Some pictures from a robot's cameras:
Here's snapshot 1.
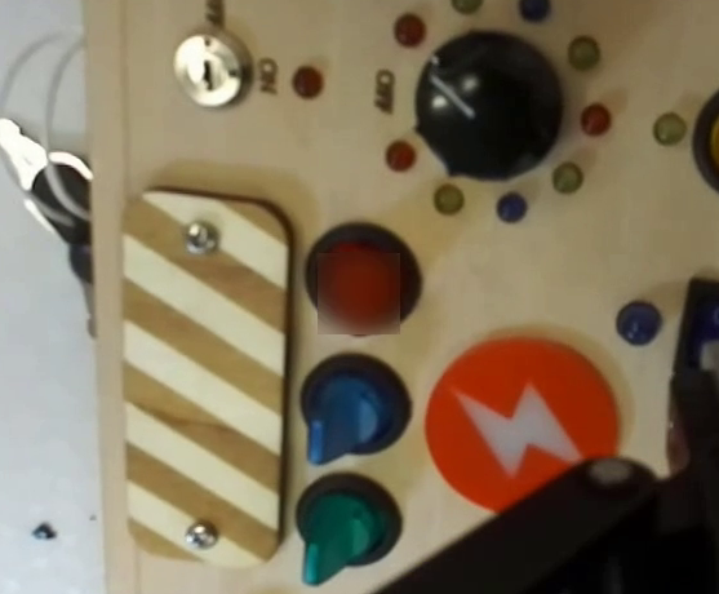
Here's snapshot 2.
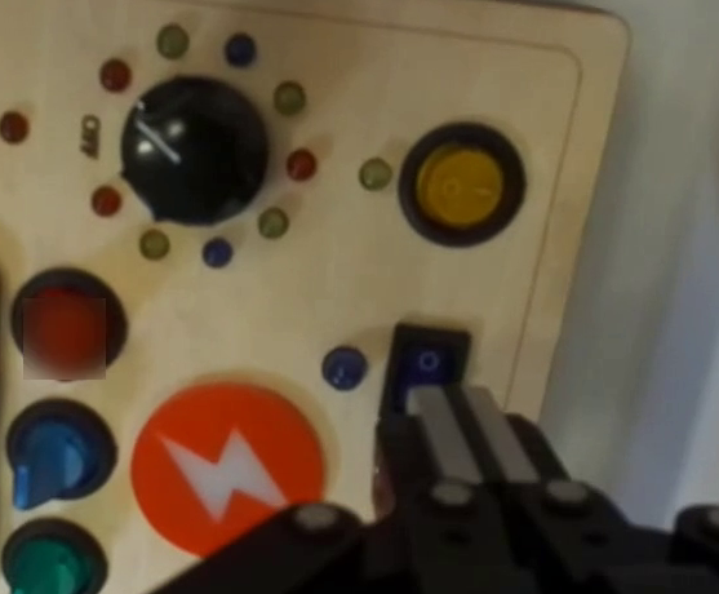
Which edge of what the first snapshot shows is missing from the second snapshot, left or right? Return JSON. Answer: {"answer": "left"}
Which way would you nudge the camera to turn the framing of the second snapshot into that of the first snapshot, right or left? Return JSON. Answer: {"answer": "left"}
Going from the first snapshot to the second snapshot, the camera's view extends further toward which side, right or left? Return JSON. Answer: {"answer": "right"}
